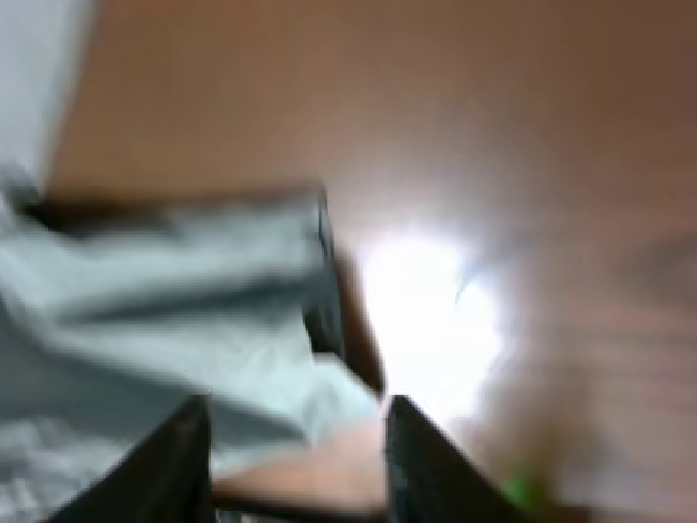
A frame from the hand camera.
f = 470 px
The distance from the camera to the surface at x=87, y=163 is 12 inches.
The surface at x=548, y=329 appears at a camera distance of 10 inches.
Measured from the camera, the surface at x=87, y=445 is 12 inches away.
